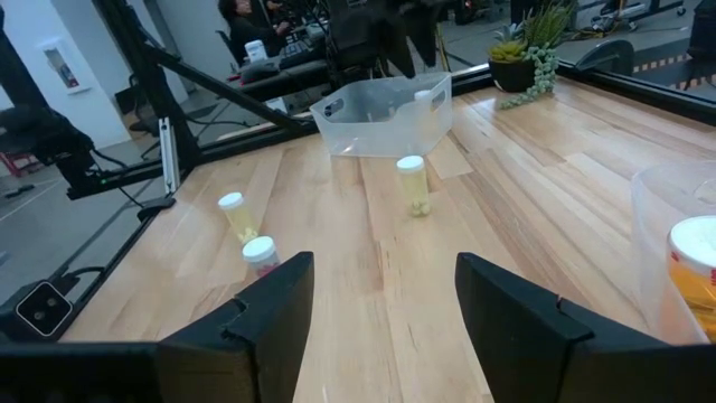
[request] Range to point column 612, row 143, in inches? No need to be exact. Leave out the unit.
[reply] 16
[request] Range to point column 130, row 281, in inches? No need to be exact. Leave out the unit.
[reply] 17
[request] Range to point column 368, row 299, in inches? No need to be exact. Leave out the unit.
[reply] 12
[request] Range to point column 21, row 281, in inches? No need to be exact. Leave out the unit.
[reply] 96
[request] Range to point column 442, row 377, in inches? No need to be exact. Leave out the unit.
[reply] 9
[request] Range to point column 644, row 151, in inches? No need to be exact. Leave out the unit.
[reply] 15
